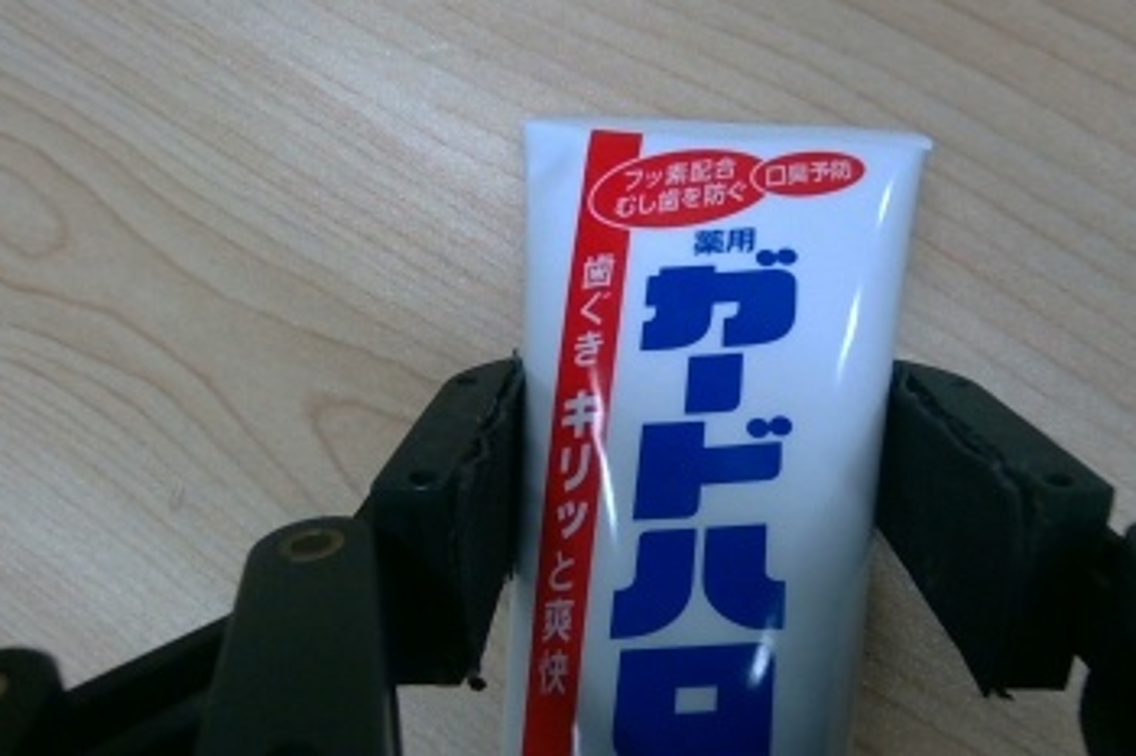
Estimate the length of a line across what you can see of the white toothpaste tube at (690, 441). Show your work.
True span ≈ 4.0 cm
Opposite edges: (528, 435), (879, 448)
Span in pixels = √((879 − 528)² + (448 − 435)²) = 351 px
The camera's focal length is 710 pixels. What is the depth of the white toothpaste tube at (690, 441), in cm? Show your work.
Distance = focal length × true span / span in pixels = 710 × 4.0 / 351 = 8.1 cm
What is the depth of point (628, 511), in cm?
8.8
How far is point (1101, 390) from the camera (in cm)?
11.0
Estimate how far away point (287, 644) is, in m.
0.05
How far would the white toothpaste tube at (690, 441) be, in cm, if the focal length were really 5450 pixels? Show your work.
Distance = focal length × true span / span in pixels = 5450 × 4.0 / 351 = 62.1 cm
